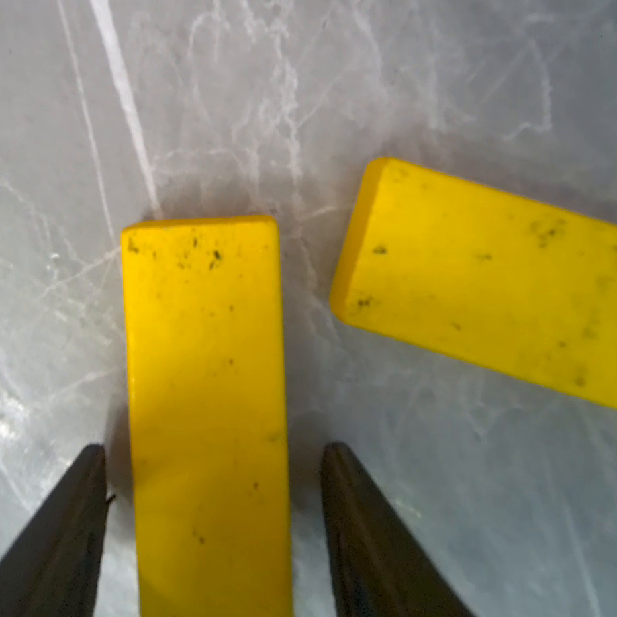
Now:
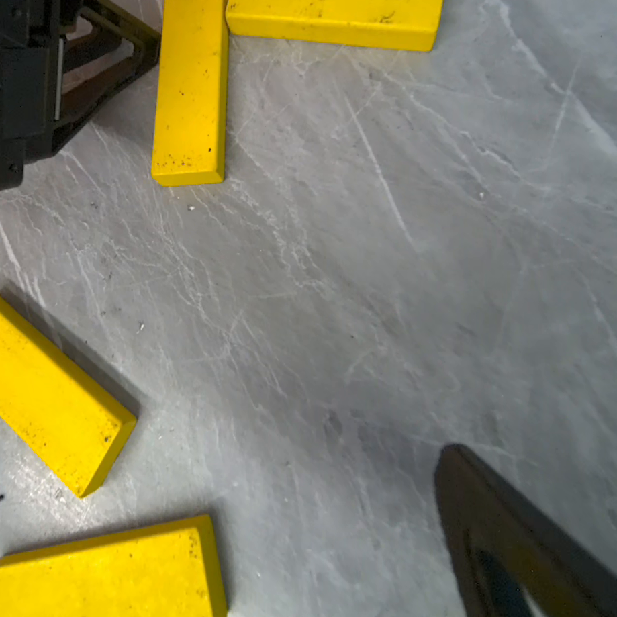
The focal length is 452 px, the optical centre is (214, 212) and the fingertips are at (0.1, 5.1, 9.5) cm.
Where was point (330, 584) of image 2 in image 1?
out of view
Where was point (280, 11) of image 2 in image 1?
[484, 348]
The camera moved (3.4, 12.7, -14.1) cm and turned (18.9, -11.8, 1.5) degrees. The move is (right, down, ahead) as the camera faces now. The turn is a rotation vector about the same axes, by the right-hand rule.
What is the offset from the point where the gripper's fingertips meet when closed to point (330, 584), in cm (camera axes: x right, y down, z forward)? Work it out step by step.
In image 1: out of view, so can't triangulate
Depth by eye: about 15.2 cm
Right of the camera: about 3.9 cm
Down from the camera: about 11.7 cm
From the fingertips = (right, down, depth) - fingertips = (3.9, 11.7, 15.2) - (0.1, 5.1, 9.5) = (3.8, 6.6, 5.7) cm
Is that point where the fingertips would close? no
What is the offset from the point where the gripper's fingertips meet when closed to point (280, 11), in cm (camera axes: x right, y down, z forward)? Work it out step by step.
In image 1: (484, 348)
Lens distortion: small
With the camera's turn undone = (484, 348) rotated by (-18.9, 11.8, -1.5) degrees = (715, 574)
Disparity in y = 574 - 11 = 563 px
Pixels from centre = 574 - 212 = 362 px
Depth = (focal length * move down - pixels from centre * move ahead) / disparity = (452 * 12.7 - 362 * (-14.1)) / 563 = (5740.4 - (-5104.2)) / 563 = 10844.6 / 563 = 19.3 cm
Right of the camera: about 2.8 cm
Down from the camera: about -7.9 cm
From the fingertips = (right, down, depth) - fingertips = (2.8, -7.9, 19.3) - (0.1, 5.1, 9.5) = (2.7, -13.0, 9.8) cm
Is that point where the fingertips would close? no
